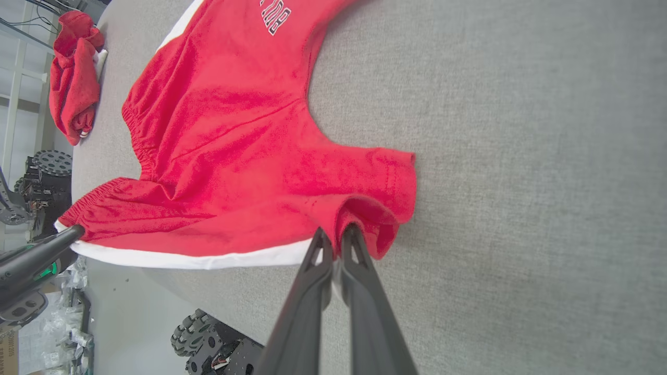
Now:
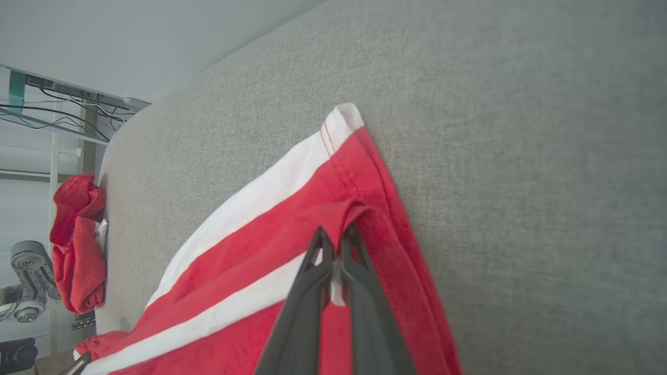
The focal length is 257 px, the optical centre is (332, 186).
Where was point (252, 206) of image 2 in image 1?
out of view
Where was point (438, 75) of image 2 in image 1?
out of view
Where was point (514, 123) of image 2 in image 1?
out of view
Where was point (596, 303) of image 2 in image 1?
out of view
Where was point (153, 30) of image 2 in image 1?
out of view
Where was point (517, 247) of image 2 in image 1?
out of view
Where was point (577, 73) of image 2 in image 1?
out of view
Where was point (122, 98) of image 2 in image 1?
out of view
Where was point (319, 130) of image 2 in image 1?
out of view
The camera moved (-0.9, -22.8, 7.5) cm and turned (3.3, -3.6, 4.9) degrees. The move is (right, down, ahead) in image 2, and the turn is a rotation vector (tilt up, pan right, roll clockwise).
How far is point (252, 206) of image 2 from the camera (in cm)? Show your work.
Match in image 1: out of view, so can't triangulate
Depth ≈ 17.8 cm
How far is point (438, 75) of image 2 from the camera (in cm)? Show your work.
Match in image 1: out of view, so can't triangulate
Depth ≈ 13.3 cm
